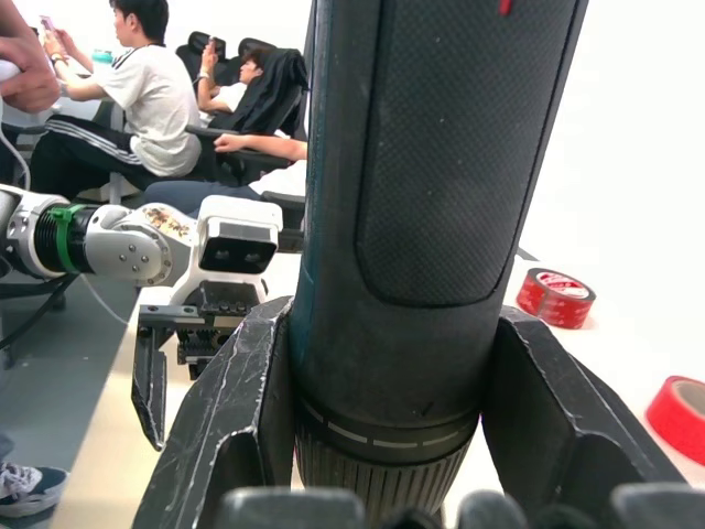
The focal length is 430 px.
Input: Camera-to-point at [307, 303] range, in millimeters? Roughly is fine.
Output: 70 mm
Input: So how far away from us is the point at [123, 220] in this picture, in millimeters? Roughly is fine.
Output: 330 mm
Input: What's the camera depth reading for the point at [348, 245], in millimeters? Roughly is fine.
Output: 61 mm
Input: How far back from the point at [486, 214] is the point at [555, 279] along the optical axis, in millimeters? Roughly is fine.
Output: 631 mm
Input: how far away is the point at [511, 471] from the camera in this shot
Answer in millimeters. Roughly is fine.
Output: 73 mm
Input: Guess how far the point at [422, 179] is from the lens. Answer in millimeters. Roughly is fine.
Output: 57 mm
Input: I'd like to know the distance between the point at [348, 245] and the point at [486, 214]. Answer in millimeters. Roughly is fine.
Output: 20 mm
